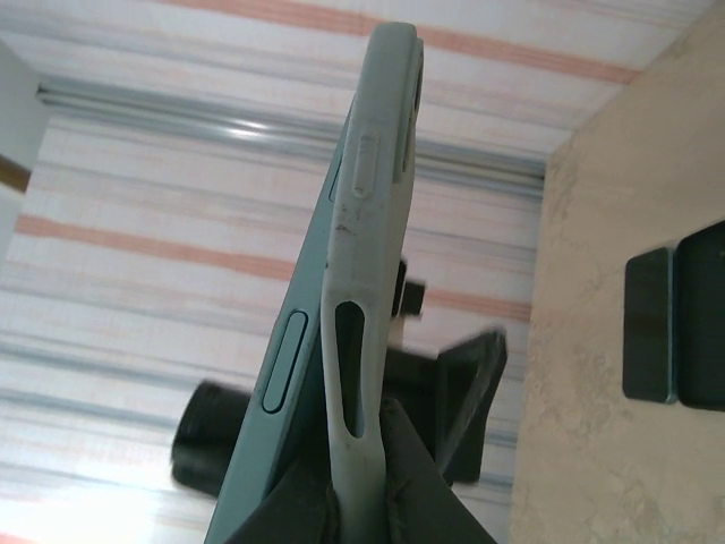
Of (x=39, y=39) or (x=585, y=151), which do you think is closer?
(x=585, y=151)

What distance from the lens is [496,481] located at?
2.500 ft

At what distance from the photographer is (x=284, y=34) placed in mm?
591

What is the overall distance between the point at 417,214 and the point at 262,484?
0.782 m

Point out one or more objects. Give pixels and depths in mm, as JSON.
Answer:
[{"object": "teal phone", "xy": [283, 374], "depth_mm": 80}, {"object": "grey phone case", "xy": [368, 204], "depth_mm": 78}]

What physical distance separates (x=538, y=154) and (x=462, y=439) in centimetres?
70.0

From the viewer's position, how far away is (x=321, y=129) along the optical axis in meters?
0.817

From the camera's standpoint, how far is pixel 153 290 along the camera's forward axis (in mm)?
794

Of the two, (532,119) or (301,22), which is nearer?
(301,22)

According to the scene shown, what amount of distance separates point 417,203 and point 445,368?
63.5 cm

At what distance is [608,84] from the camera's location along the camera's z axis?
573 millimetres

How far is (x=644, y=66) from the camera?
1.737 ft

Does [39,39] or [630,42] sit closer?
[630,42]

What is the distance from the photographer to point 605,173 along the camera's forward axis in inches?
22.79

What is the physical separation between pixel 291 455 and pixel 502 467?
798 millimetres

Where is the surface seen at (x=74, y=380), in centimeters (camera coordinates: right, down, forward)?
(-49.3, 19.1, 76.4)

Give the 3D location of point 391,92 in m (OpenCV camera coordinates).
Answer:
(0.006, -0.035, 0.089)

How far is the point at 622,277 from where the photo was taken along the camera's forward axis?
1.650ft
